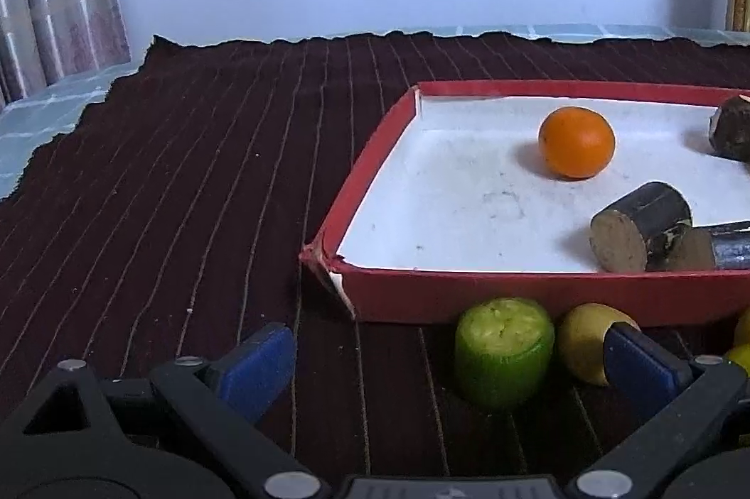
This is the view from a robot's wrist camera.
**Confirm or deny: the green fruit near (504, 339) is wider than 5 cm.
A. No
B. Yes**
A

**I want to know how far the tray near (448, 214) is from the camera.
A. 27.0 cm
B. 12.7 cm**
A

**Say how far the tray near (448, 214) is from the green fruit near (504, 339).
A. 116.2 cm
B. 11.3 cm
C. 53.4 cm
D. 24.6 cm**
B

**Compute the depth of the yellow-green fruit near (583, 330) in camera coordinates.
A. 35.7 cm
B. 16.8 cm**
B

